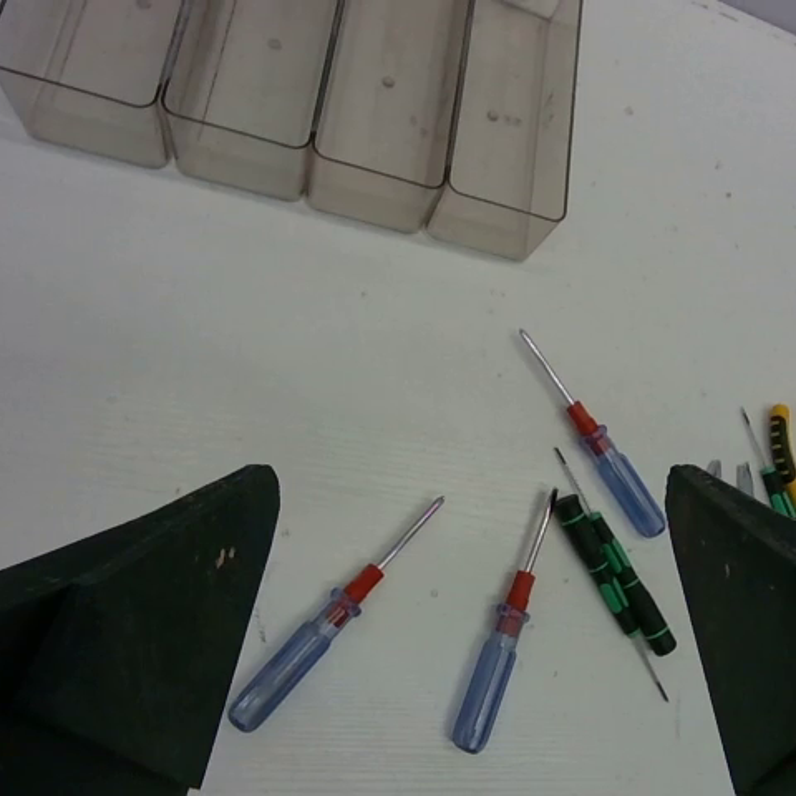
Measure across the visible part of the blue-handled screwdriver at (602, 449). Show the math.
True size: about 16.3 cm
Opposite edges: (522, 330), (658, 533)
Size in pixels = sqrt((658 - 522)^2 + (533 - 330)^2) = 244 px
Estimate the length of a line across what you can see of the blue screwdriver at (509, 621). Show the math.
True size: about 16.1 cm
Opposite edges: (465, 751), (555, 489)
Size in pixels = sqrt((555 - 465)^2 + (751 - 489)^2) = 277 px
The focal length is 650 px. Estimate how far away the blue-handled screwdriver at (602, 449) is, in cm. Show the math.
Depth = focal length * true size / size in pixels = 650 * 16.3 / 244 = 43.4 cm
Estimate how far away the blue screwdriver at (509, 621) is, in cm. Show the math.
Depth = focal length * true size / size in pixels = 650 * 16.1 / 277 = 37.8 cm
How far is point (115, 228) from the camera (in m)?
0.37
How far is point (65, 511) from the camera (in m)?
0.33
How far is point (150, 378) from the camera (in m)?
0.36
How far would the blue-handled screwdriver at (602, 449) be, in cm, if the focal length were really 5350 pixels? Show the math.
Depth = focal length * true size / size in pixels = 5350 * 16.3 / 244 = 357.4 cm
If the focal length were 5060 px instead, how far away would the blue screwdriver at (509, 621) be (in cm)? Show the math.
Depth = focal length * true size / size in pixels = 5060 * 16.1 / 277 = 294.1 cm
